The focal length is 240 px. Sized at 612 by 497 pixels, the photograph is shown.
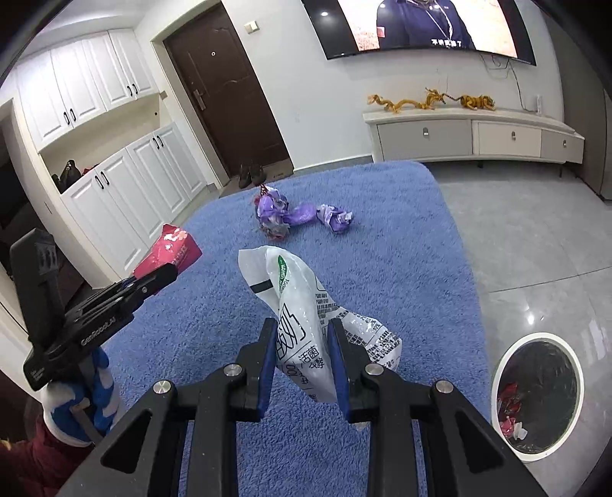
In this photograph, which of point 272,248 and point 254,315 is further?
point 254,315

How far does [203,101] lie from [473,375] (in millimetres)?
2758

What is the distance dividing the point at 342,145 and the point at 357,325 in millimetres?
1637

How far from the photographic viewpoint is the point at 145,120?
166.1 cm

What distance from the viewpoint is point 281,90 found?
49.29 inches

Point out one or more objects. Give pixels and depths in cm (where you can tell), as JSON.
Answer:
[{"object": "white plastic wrapper", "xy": [302, 306], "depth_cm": 10.7}, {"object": "white-rimmed trash bin", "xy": [497, 371]}]

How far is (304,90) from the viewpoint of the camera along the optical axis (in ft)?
4.02

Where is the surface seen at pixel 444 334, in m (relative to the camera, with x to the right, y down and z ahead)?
(0.130, 0.063, 0.181)

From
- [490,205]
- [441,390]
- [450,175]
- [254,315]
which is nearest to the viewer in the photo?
[441,390]

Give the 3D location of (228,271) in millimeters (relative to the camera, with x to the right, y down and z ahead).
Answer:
(-116, 8, 358)

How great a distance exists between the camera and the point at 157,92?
152.8 cm

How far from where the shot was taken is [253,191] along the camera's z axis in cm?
56.4

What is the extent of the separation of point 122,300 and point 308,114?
1627mm

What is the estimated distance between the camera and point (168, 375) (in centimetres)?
24.5

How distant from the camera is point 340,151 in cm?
152.1

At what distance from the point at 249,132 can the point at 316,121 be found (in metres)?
1.01

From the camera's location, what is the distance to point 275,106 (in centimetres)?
135.0

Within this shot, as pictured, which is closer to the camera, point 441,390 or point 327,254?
point 441,390
